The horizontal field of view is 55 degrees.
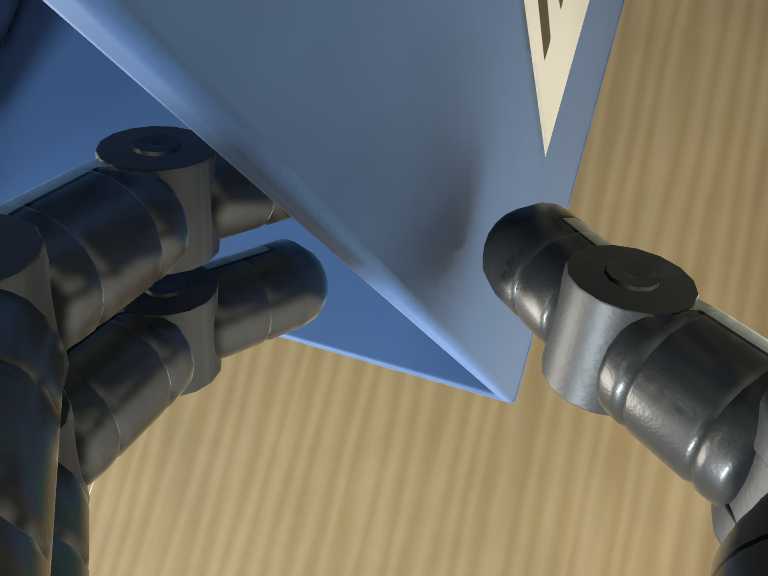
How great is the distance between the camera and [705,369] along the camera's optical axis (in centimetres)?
8.9

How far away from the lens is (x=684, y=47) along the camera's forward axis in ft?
1.408

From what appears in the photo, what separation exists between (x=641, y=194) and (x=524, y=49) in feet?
0.970

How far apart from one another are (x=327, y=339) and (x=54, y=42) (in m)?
0.214

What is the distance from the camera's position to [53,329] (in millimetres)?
75

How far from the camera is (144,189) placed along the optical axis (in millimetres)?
93

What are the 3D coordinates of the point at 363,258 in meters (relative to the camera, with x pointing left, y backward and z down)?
(0.003, -0.090, -0.004)

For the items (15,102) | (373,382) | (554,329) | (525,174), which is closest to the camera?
(554,329)

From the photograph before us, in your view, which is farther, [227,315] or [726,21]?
[726,21]

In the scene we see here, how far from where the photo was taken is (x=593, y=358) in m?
0.102

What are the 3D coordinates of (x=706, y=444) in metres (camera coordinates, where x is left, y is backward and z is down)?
(-0.038, -0.086, 0.018)

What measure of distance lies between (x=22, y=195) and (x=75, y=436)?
0.099 feet

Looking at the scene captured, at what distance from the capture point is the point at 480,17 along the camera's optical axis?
110mm

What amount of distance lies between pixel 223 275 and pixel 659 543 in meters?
0.332

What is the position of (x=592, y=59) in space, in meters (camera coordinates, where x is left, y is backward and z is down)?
(-0.069, -0.244, -0.076)

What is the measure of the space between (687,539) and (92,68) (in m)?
0.376

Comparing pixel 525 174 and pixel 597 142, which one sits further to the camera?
pixel 597 142

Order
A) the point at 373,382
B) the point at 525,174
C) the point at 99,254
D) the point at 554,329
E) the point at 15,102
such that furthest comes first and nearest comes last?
the point at 373,382 > the point at 15,102 > the point at 525,174 > the point at 554,329 > the point at 99,254

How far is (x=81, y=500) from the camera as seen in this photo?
0.086 meters

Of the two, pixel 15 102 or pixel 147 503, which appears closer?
pixel 15 102

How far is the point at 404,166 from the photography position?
0.308 ft

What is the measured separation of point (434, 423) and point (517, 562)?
8.3 cm

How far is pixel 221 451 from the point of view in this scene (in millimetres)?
426
